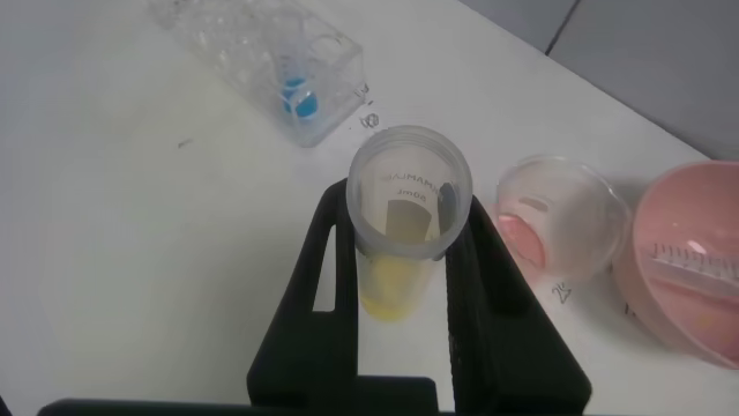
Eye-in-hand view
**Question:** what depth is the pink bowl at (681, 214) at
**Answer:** Depth: 12.1 in.

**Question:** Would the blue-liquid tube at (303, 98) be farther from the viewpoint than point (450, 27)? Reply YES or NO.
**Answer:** NO.

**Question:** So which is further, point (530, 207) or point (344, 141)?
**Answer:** I'd go with point (344, 141).

